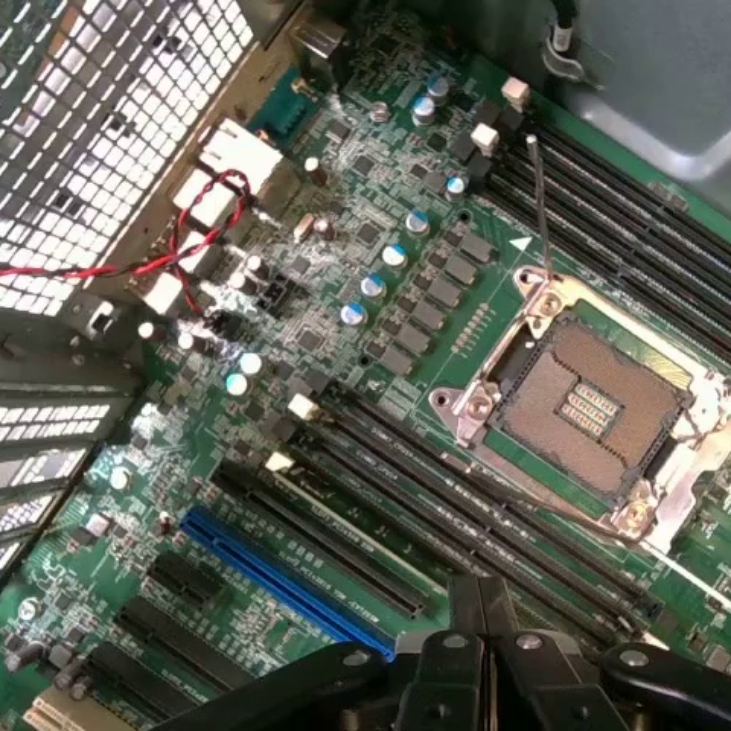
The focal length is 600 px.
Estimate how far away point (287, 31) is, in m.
0.205
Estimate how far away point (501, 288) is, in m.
0.228
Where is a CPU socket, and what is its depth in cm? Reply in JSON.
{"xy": [594, 410], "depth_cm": 22.5}
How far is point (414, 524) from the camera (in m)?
0.225
